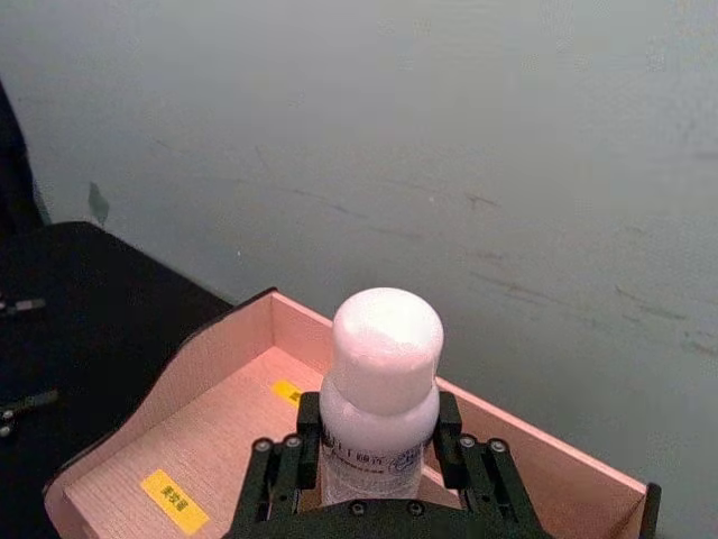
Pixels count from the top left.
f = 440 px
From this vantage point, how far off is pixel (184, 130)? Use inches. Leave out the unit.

19

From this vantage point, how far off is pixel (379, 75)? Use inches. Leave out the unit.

13

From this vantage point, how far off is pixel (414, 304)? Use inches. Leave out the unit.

5

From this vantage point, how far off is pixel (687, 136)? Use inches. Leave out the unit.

9

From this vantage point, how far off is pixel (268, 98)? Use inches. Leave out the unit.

16

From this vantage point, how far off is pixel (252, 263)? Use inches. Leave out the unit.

20

